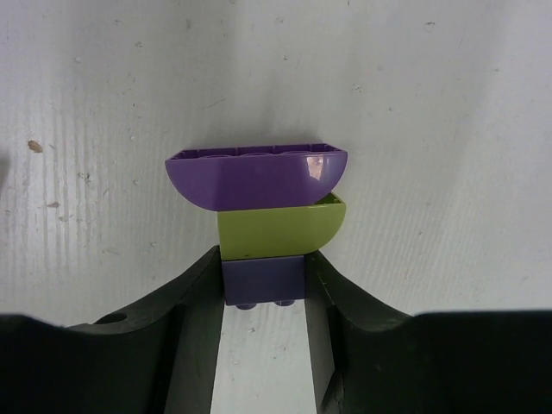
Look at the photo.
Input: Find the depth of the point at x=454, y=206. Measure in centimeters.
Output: 17.2
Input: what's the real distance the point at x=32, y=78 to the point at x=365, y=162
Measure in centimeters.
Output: 14.1
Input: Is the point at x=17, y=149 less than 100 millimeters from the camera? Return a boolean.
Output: False
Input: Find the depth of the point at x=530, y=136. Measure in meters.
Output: 0.168
